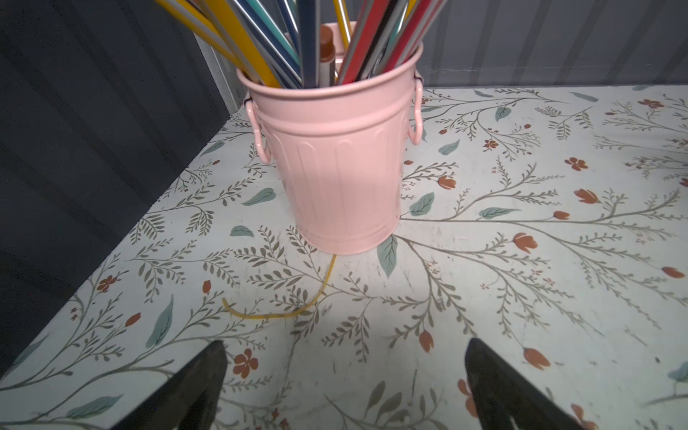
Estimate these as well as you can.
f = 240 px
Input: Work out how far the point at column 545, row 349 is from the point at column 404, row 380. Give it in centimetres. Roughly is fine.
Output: Approx. 8 centimetres
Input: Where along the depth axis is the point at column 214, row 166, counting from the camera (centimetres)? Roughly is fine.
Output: Approx. 27 centimetres
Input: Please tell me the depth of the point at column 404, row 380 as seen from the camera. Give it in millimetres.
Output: Approx. 132 millimetres
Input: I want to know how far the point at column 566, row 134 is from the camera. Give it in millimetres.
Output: Approx. 243 millimetres
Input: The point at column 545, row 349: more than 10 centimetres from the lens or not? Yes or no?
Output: Yes
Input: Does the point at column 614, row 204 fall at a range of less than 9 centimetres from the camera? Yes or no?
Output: No
